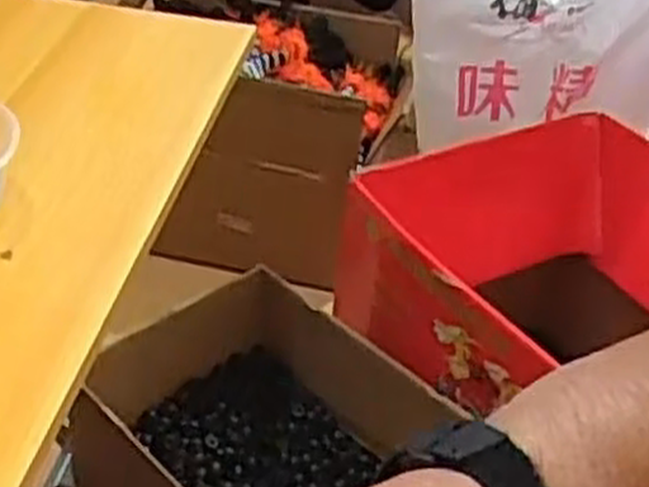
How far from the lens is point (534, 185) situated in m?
1.175

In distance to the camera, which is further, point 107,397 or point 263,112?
point 263,112

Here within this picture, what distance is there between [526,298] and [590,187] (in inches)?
6.11

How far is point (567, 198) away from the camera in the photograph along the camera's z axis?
1.193 metres

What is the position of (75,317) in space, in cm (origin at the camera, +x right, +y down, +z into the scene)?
(-15.7, 4.7, 63.4)

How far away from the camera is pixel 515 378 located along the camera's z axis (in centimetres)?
88.5

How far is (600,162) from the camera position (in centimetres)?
118.9

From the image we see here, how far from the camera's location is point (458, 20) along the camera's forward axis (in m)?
1.119

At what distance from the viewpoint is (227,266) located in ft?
4.858

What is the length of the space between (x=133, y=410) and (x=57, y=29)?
0.400 m

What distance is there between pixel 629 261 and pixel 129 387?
0.613 metres

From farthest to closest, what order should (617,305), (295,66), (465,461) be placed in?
(295,66), (617,305), (465,461)

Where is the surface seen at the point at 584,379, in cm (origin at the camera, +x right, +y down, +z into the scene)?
(8.1, 4.3, 31.8)

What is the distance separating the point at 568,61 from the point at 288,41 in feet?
1.403

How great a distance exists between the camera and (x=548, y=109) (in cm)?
115.4

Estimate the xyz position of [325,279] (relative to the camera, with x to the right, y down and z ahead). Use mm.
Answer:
(1, 52, 1455)

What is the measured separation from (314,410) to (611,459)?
0.796 metres

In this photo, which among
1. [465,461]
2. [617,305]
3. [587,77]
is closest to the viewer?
[465,461]

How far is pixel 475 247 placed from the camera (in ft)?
3.908

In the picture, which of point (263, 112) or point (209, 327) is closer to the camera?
point (209, 327)

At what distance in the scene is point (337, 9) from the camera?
146.8 cm

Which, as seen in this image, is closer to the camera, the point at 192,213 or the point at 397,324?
the point at 397,324

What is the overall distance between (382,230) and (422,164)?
0.342ft
